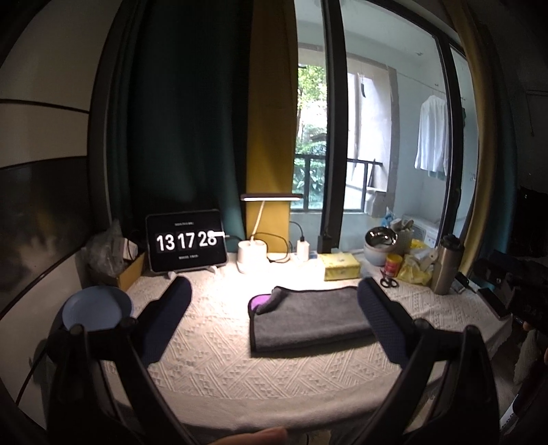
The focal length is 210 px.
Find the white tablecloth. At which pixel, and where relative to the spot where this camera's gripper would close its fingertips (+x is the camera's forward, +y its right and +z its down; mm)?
(212, 356), offset (189, -110, 216)

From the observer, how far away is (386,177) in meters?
2.220

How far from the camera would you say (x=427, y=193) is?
2.110 meters

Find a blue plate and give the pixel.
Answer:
(96,308)

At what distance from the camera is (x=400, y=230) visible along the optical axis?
67.5cm

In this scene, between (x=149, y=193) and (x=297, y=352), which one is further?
(x=149, y=193)

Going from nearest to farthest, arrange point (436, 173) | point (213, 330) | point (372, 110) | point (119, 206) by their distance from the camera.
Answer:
point (213, 330) < point (119, 206) < point (436, 173) < point (372, 110)

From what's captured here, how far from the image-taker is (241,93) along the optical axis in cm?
52.5

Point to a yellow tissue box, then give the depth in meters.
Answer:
(339,267), 0.584 meters

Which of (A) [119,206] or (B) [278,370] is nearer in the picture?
(B) [278,370]

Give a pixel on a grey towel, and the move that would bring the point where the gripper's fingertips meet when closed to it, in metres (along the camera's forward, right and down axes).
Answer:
[308,317], offset (0.300, 0.081, 0.180)

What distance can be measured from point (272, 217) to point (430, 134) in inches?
74.46

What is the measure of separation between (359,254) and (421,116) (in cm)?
184.7

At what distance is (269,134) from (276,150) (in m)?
0.052

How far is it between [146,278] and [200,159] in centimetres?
40.2

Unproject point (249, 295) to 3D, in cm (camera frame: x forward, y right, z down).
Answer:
(52.2, -6.0, 19.3)

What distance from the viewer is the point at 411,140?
2028mm

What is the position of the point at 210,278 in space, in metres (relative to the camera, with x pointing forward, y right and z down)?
(0.579, -0.182, 0.168)

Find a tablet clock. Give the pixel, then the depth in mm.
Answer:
[187,243], 608 mm

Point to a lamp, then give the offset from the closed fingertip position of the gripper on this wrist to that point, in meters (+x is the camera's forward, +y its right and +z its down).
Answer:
[253,255], offset (0.527, -0.058, 0.074)

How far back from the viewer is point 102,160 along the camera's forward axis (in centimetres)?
46.5

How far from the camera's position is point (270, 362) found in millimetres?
318

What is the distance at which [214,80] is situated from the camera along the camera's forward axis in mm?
488
